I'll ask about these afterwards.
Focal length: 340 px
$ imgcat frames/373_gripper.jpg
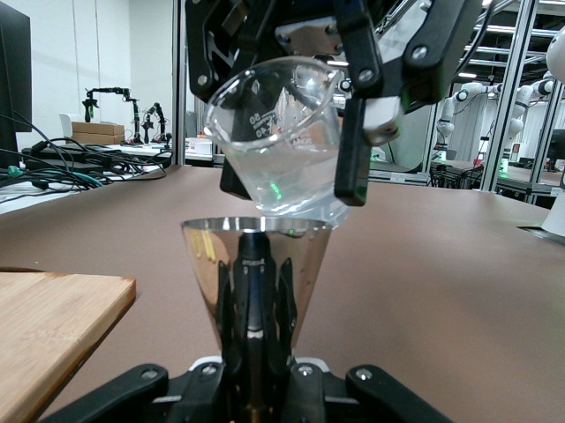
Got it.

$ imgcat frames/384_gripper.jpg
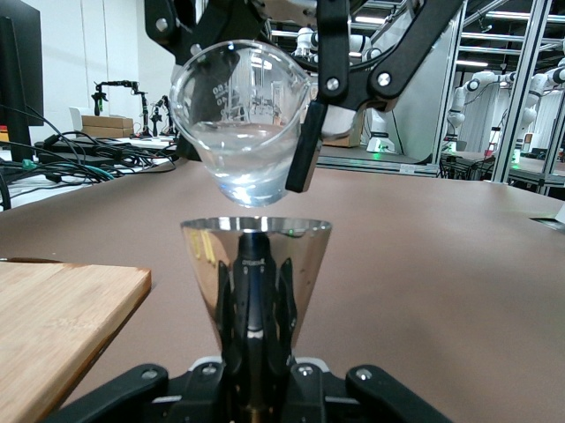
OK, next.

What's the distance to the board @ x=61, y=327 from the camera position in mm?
approx. 217 millimetres
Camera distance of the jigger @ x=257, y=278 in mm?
approx. 103 millimetres
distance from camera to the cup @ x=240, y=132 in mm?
approx. 191 millimetres
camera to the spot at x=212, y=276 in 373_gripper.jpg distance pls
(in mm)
approx. 106 millimetres
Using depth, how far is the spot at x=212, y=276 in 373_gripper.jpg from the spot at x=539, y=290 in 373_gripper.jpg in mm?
approx. 438 millimetres
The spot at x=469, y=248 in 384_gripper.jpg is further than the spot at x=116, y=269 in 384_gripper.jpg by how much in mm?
approx. 187 millimetres
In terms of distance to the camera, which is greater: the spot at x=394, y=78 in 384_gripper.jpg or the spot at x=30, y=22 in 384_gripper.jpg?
the spot at x=30, y=22 in 384_gripper.jpg
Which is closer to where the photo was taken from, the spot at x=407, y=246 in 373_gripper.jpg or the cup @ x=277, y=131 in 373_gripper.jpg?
the cup @ x=277, y=131 in 373_gripper.jpg
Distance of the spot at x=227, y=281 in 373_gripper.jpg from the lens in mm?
approx. 103 millimetres
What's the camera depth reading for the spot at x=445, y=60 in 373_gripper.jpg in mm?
approx. 146 millimetres
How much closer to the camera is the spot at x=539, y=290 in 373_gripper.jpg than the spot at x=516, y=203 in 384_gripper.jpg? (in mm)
485 millimetres
